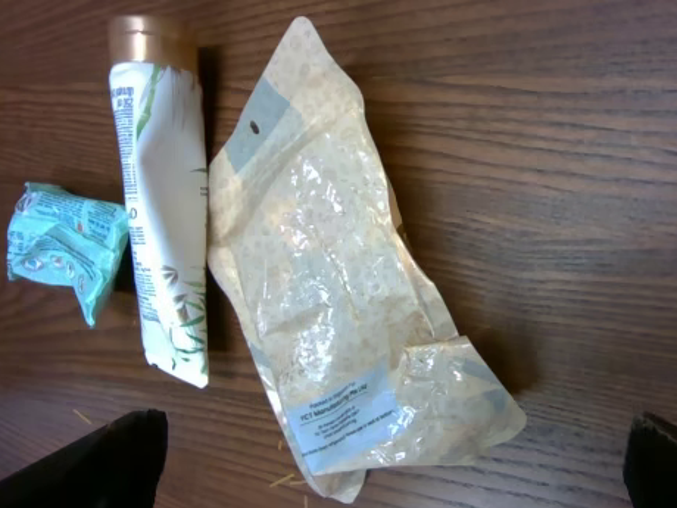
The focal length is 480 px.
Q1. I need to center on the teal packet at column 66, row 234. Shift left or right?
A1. Left.

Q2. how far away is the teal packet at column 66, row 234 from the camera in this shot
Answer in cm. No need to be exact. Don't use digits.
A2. Thirty-three centimetres.

